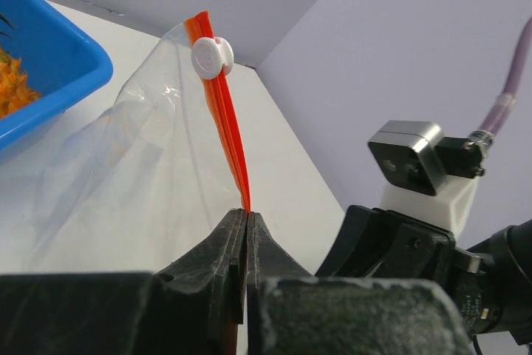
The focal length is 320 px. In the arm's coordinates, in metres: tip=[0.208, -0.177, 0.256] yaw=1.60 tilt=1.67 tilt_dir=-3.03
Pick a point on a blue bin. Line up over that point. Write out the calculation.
Blue bin: at (67, 63)
Spot straight below the gripper: below the image
Error right in the image ≈ -0.140 m
Error up in the image ≈ 0.245 m
Image right, in the arm's axes = (cos(yaw), sin(yaw)) = (cos(1.60), sin(1.60)) = (-0.029, 1.000)
Image up, in the arm's axes = (-sin(yaw), cos(yaw)) = (-1.000, -0.029)
Move = error right * image right + error up * image up = -0.140 * (-0.029, 1.000) + 0.245 * (-1.000, -0.029) = (-0.241, -0.147) m
New position = tip + move = (0.208, -0.177) + (-0.241, -0.147) = (-0.033, -0.324) m
Length of the move = sqrt((-0.241)^2 + (-0.147)^2) = 0.282 m
Lined up to begin with (within 0.02 m)? 0.282 >= 0.02, so no
